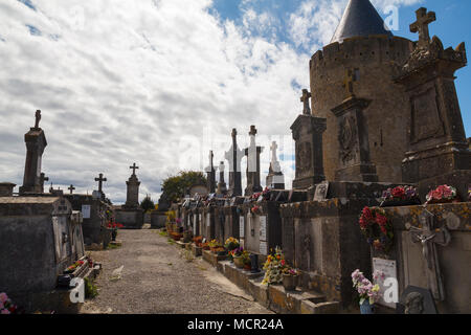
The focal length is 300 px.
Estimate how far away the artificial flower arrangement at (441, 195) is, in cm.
351.4
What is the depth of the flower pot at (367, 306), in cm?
396.0
